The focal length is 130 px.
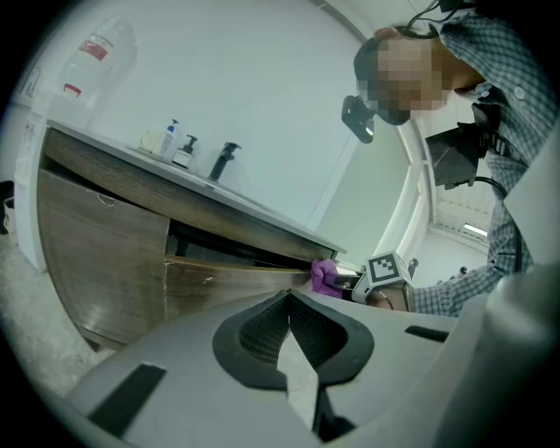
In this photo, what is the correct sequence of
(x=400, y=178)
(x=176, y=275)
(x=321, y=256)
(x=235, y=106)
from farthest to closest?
1. (x=400, y=178)
2. (x=235, y=106)
3. (x=321, y=256)
4. (x=176, y=275)

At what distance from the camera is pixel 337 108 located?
0.724 m

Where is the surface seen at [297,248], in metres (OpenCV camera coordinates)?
(0.031, 0.055, 0.294)

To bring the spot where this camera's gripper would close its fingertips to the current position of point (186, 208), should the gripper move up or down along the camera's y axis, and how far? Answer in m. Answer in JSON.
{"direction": "up", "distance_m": 0.078}

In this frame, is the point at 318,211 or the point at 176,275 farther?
the point at 318,211

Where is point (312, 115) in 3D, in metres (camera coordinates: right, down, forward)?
(0.178, -0.678, 0.679)

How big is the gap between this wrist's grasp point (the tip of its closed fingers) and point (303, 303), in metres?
0.026

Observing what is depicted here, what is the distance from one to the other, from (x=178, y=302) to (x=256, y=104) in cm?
84.6

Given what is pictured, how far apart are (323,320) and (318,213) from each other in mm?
883

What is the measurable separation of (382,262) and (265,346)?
256mm

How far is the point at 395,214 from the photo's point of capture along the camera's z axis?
1935 millimetres

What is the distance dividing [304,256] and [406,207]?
285.8cm

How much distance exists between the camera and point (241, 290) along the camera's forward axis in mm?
239

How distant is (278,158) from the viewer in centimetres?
68.5

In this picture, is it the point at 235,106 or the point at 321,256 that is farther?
the point at 235,106

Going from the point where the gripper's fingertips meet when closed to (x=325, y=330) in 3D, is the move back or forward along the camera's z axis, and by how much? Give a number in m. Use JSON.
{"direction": "back", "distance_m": 0.045}

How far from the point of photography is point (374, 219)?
1.589 meters

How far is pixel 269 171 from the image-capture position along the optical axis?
0.689 metres

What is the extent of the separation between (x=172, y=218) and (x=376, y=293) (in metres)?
0.379

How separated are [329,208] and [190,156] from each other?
3.496ft

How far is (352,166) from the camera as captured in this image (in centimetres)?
111.4

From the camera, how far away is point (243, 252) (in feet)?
0.862

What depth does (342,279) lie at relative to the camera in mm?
281

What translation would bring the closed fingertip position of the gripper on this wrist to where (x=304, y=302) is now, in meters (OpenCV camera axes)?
(0.007, 0.001, -0.025)

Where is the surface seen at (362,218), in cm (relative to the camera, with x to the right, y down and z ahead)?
(93.3, -7.4, 144.0)

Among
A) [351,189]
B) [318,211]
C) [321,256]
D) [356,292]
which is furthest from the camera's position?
[351,189]

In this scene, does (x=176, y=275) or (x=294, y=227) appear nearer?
(x=176, y=275)
